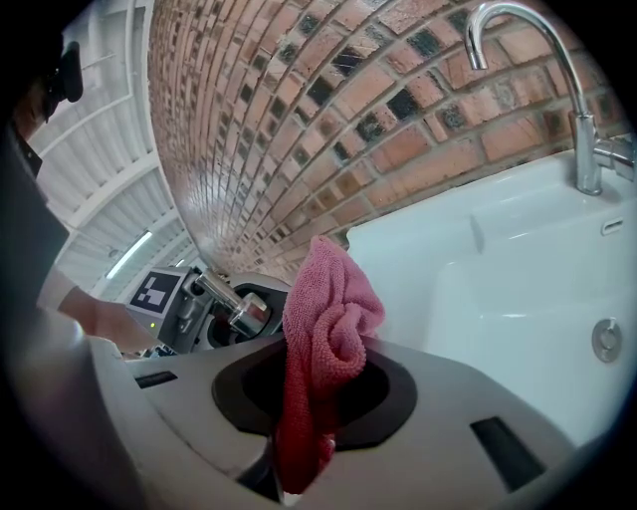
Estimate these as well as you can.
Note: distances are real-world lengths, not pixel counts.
Query: Checking: how far is the point at column 353, row 182 from the point at column 401, row 126? No need to be exact. Write numbers in words.
Result: fifteen centimetres
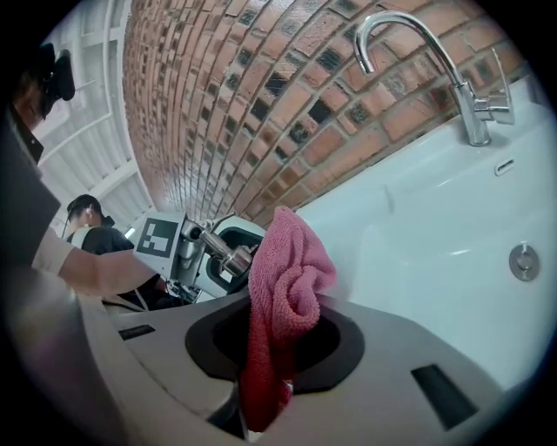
Query: Checking: how far is the point at column 316, row 323 from the point at column 320, row 224? No need to be exact. Write numbers in words.
Result: thirty-two centimetres
